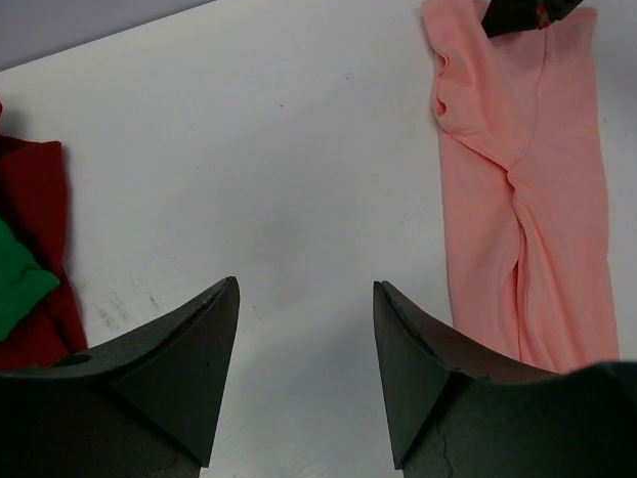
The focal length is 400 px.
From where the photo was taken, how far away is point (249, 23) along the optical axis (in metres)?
0.43

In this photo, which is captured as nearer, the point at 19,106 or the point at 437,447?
the point at 437,447

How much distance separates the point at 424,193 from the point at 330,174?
9.8 centimetres

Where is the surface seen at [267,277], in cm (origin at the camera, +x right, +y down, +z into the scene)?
(-4.5, 3.5, 36.1)

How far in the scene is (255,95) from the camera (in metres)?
0.41

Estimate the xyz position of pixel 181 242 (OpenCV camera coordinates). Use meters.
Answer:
(-0.122, 0.003, 0.358)

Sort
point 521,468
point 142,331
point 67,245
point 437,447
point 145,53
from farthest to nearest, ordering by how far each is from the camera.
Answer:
point 145,53 → point 67,245 → point 142,331 → point 437,447 → point 521,468

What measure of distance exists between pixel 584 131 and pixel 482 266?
224 millimetres

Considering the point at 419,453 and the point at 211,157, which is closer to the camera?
the point at 419,453

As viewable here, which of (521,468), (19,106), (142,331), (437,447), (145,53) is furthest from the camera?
(145,53)

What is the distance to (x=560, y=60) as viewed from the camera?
48.0cm

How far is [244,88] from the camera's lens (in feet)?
1.34

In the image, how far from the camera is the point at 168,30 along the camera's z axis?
41.3 cm

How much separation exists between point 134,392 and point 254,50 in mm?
421

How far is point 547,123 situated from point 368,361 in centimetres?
33.8

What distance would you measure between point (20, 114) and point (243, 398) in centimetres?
32.7

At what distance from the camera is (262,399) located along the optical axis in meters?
0.33

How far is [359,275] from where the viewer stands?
0.37m

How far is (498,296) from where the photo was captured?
0.38 m

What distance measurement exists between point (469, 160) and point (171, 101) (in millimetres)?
307

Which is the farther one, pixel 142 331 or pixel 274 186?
pixel 274 186

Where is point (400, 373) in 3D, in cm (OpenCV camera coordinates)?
(2.1, 3.3, 9.9)

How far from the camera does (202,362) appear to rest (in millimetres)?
105
